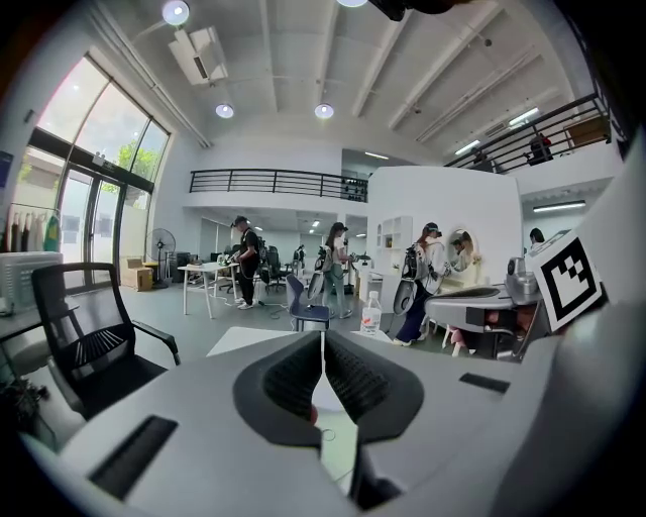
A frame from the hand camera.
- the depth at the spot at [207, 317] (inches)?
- The depth is 79.2 inches.
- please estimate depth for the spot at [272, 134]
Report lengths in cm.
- The spot at [272, 134] sits about 452.1 centimeters away.
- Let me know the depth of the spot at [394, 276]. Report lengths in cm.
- I'd say 283.4 centimeters.
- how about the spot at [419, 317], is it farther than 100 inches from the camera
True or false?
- false
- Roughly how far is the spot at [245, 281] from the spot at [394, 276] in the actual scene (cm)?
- The distance is about 283.3 centimeters.
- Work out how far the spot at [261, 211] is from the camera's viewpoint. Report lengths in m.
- Depth: 5.040 meters.
